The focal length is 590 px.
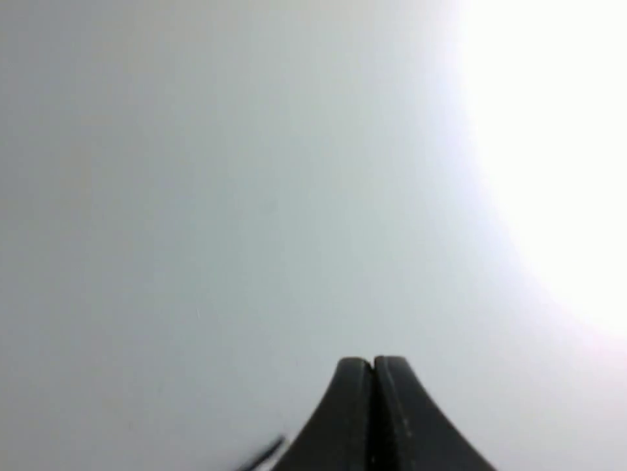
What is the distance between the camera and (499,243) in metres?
0.70

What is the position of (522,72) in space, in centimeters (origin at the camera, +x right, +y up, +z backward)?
(24.5, 19.0, -68.3)

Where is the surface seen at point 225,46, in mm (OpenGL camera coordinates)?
(-91, 197, -634)

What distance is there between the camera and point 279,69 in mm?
645

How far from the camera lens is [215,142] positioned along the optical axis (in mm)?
644

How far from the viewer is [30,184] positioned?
2.049 feet

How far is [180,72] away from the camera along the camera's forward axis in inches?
24.82

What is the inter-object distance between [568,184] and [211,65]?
0.44 m

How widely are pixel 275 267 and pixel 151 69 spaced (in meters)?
0.24

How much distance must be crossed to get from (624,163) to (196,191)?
515mm

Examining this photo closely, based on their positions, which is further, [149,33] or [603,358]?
[603,358]

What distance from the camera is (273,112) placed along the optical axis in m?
0.65

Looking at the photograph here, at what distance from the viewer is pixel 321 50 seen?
2.129 feet

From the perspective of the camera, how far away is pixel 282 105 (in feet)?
2.13

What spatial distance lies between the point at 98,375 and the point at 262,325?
0.591 ft

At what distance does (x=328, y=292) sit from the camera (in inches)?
26.70

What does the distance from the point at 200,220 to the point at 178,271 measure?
61 mm

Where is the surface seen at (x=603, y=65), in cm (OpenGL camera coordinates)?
(34.6, 20.4, -69.4)

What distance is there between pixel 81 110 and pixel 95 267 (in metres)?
0.16
